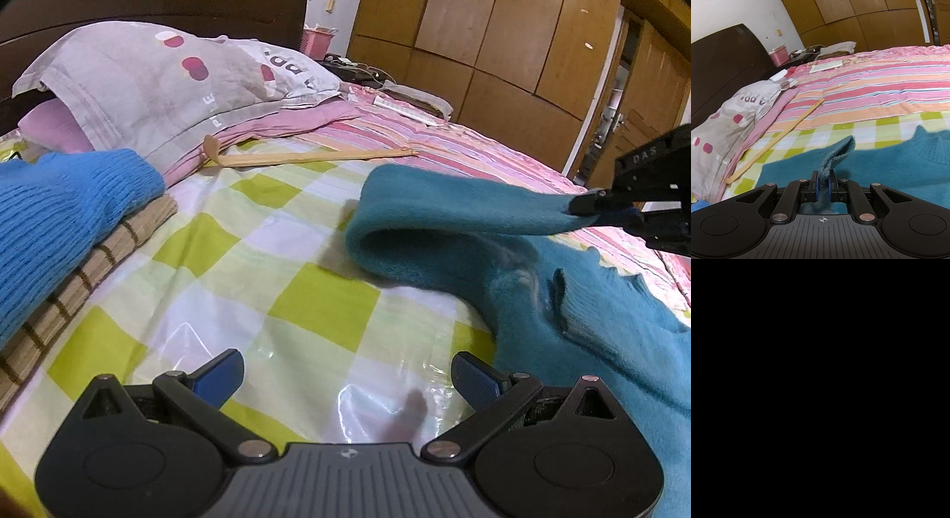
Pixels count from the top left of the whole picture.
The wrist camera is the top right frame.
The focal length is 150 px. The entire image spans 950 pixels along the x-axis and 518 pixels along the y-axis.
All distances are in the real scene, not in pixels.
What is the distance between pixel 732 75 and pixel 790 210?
3.320 feet

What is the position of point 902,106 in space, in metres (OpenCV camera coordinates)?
(0.210, -0.061, 0.340)

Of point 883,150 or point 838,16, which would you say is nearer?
point 883,150

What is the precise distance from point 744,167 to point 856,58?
2.655 feet

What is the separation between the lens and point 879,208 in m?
0.068

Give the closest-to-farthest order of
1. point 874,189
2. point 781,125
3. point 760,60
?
point 874,189, point 781,125, point 760,60

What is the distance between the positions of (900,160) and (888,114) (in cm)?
16.4

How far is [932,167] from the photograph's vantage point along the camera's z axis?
0.176 meters

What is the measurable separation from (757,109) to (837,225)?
575mm

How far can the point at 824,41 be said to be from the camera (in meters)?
1.770

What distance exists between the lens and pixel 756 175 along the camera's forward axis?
34.6 cm

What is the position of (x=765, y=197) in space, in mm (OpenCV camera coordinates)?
(-29, 36, 69)

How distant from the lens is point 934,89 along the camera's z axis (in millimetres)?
338

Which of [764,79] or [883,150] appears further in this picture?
[764,79]

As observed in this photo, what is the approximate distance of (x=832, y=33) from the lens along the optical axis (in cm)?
166.3

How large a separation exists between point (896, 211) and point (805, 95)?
617 mm

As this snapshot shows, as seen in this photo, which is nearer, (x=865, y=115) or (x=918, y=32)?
(x=865, y=115)

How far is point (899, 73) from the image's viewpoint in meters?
0.480

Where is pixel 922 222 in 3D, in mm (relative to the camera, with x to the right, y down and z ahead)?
(44, 39, 43)

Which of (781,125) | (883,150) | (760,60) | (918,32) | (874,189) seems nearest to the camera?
(874,189)

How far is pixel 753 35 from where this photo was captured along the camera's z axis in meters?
0.974

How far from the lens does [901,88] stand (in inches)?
15.99

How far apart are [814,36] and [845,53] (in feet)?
3.497
